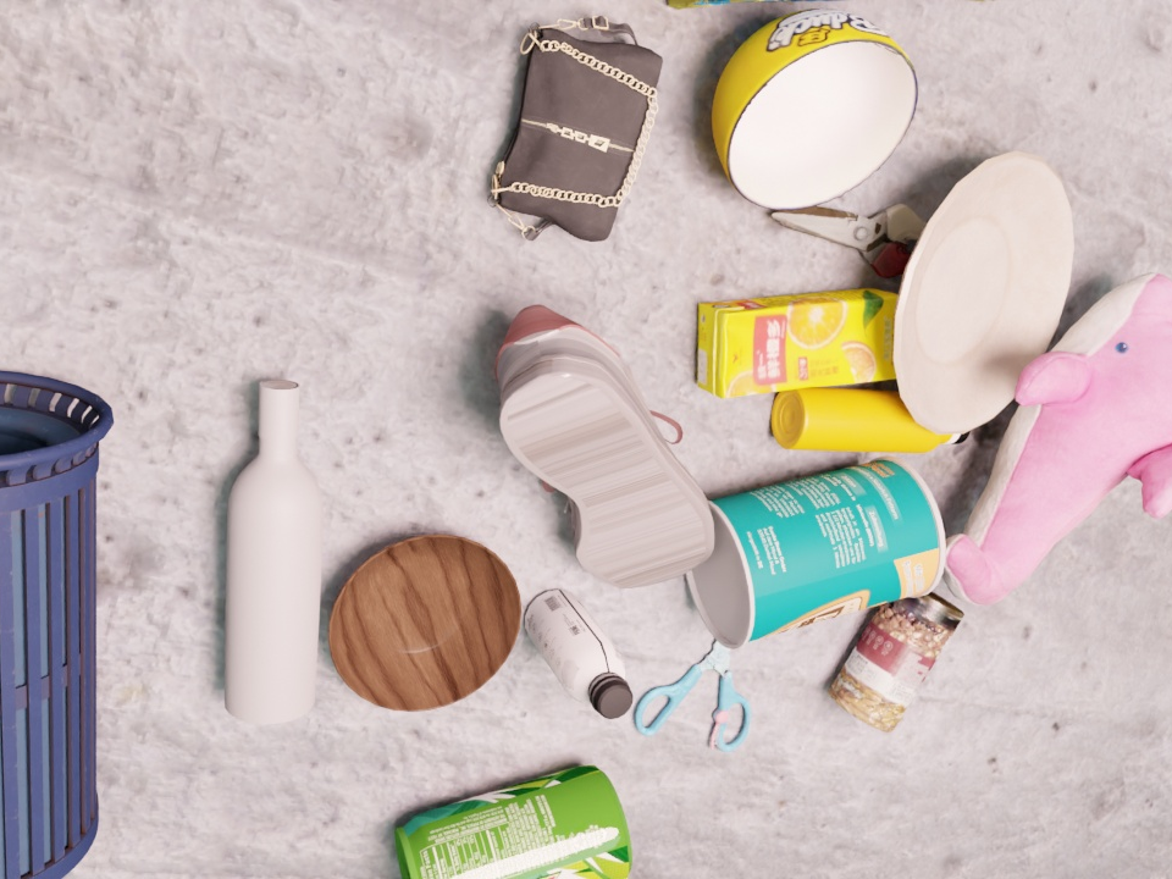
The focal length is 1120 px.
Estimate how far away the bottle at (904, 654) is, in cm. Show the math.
Edge pixels: (935, 593), (859, 719)
True size ~ 11.1 cm
Apparent size = sqrt((935 - 859)**2 + (719 - 593)**2) = 147 px
Distance = focal length * true size / apparent size = 1120 * 11.1 / 147 = 84.6 cm
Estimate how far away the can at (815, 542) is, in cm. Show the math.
Edge pixels: (687, 584), (939, 512)
True size ~ 17.6 cm
Apparent size = sqrt((939 - 687)**2 + (584 - 512)**2) = 262 px
Distance = focal length * true size / apparent size = 1120 * 17.6 / 262 = 75.2 cm
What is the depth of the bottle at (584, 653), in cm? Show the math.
Edge pixels: (536, 594), (622, 716)
True size ~ 9.3 cm
Apparent size = sqrt((622 - 536)**2 + (716 - 594)**2) = 149 px
Distance = focal length * true size / apparent size = 1120 * 9.3 / 149 = 69.9 cm
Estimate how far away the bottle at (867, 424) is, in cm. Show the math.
Edge pixels: (772, 434), (964, 434)
True size ~ 13.2 cm
Apparent size = 964 - 772 = 192 px
Distance = focal length * true size / apparent size = 1120 * 13.2 / 192 = 77.0 cm
